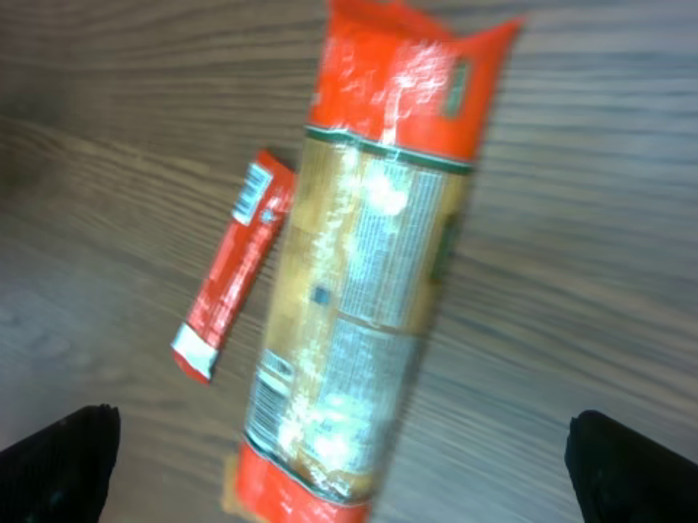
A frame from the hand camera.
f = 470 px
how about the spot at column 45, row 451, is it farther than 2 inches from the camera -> yes
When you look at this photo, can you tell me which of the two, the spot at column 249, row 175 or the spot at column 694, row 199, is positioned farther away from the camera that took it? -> the spot at column 249, row 175
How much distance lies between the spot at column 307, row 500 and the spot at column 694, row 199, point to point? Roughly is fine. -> 9 inches
